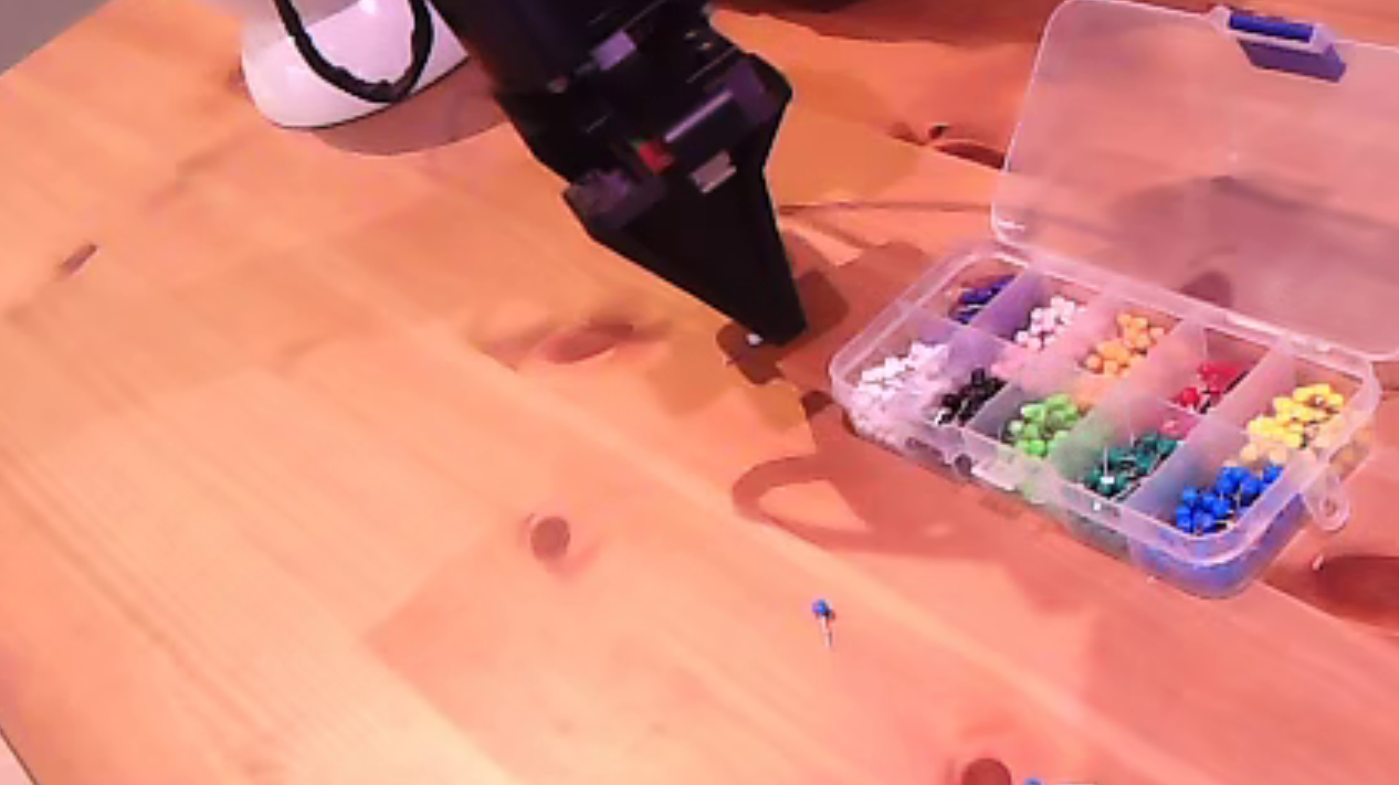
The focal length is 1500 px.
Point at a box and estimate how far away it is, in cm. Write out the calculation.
Pixel: (1264, 187)
Opposite edges: (1053, 514), (1289, 25)
Apparent size = sqrt((1289 - 1053)**2 + (514 - 25)**2) = 543 px
True size ~ 13.2 cm
Distance from the camera = focal length * true size / apparent size = 1500 * 13.2 / 543 = 36.5 cm
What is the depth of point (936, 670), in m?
0.341
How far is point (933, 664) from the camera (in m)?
0.343
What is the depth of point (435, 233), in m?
0.543
